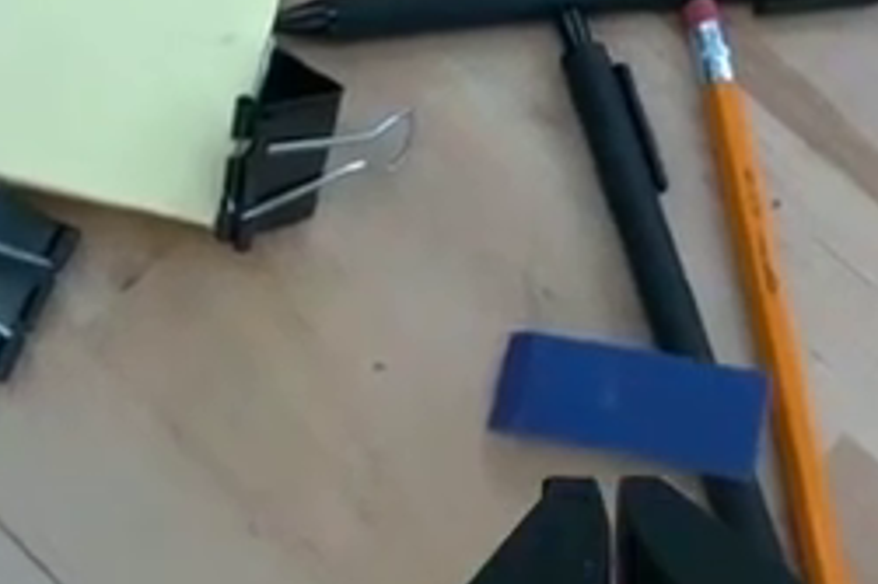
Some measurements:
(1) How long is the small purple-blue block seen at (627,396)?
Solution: 5.1 centimeters.
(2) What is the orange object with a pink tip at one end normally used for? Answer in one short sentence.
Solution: It is a pencil, normally used for writing or drawing.
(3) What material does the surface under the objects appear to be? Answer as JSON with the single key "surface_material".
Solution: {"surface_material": "wood"}
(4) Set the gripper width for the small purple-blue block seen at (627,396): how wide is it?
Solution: 2.1 centimeters.
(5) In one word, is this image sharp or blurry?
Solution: Blurry
